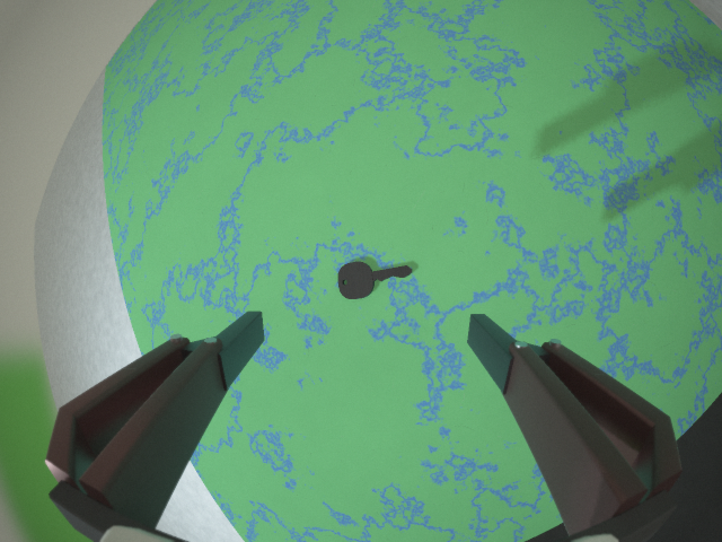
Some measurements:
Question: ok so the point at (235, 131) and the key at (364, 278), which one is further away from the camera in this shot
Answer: the point at (235, 131)

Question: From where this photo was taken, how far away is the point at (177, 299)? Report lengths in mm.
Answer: 306 millimeters

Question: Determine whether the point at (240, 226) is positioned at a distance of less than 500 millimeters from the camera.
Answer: yes

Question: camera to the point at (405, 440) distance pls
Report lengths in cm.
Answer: 21 centimeters

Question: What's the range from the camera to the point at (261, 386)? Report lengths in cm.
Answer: 26 centimeters

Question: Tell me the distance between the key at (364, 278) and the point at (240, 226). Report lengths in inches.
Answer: 5 inches

